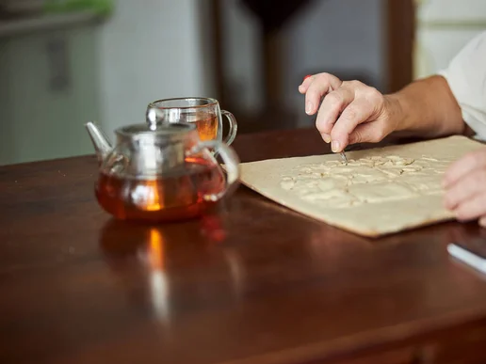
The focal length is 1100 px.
Q1. I'd like to know which is nearer the camera: the glass teapot or the glass cup of tea.
A1. glass teapot

Q2. How much further from the camera does the spot at <485, 65> appear to be than the spot at <145, 235>? (Unit: m) Leave out the unit.
A2. 0.48

Q3. distance from the glass teapot at <161, 170> to the glass cup of tea at <199, 117>? (Unit: m) Leave out the unit.
A3. 0.23

Q4. Please give distance of the spot at <252, 183> from the spot at <485, 65>. (Unit: m) Leave out the unit.
A4. 0.51

Q5. How much distance separates the camera from the spot at <228, 276>? (Unit: m) Leave out the unit.
A5. 1.08

